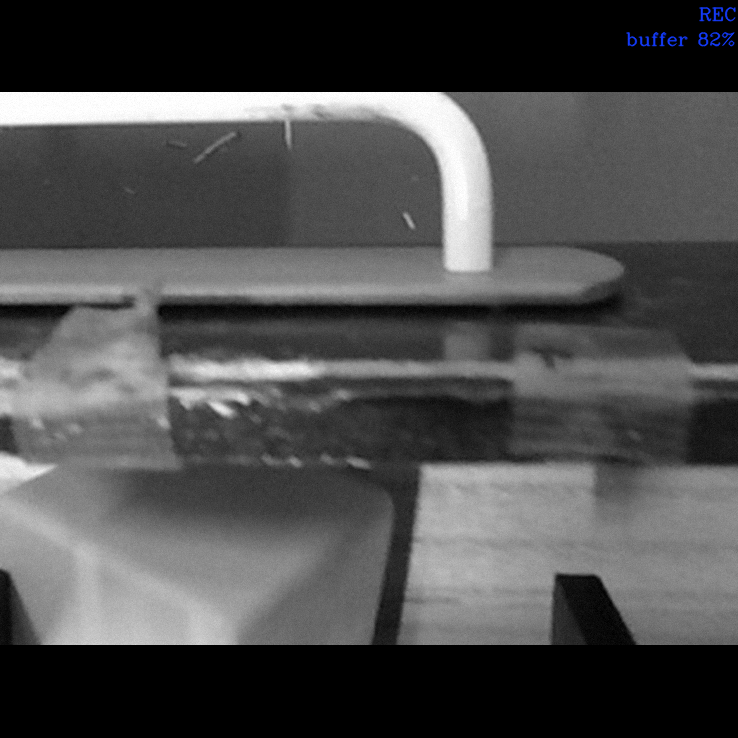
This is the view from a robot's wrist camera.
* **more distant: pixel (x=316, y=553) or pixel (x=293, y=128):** pixel (x=293, y=128)
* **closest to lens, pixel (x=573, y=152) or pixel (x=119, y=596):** pixel (x=119, y=596)
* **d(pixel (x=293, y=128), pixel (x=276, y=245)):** 0.039 meters
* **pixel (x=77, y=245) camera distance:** 0.307 meters
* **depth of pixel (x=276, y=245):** 0.302 meters
